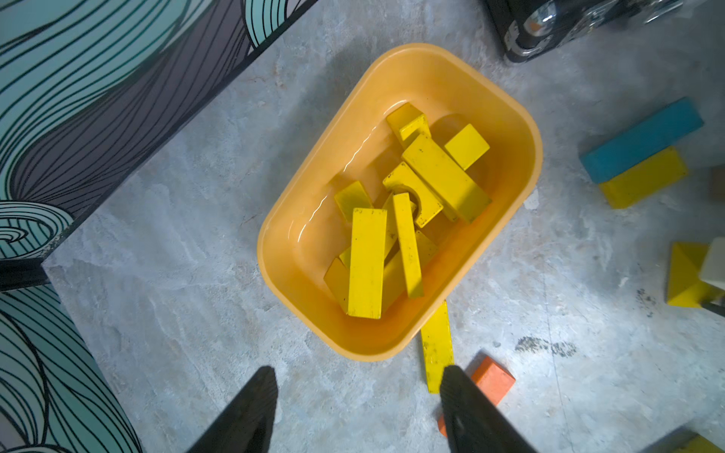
Measured from the gripper's fingertips, the farther of the short yellow brick near (466, 147) and the blue block near (608, 161) is the blue block.
The blue block near (608, 161) is placed, relative to the yellow bar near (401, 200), to the right in this shot.
